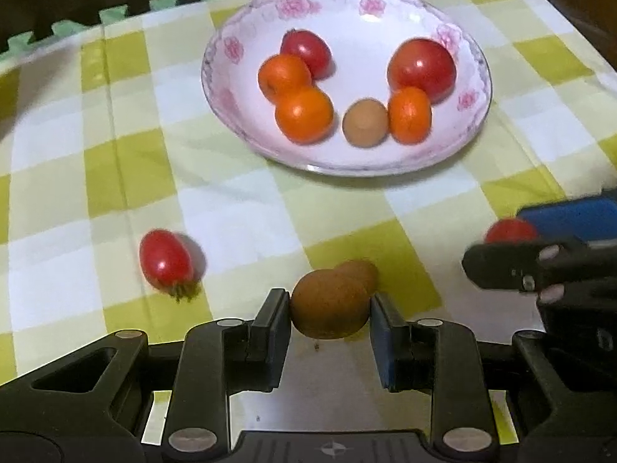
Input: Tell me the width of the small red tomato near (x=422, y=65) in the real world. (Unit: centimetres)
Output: 4.2 centimetres
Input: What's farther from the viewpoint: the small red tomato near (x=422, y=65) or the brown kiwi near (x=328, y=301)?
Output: the small red tomato
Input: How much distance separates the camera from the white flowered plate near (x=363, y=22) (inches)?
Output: 13.3 inches
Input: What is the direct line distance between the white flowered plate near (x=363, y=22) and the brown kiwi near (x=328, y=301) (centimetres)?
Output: 25.5 centimetres
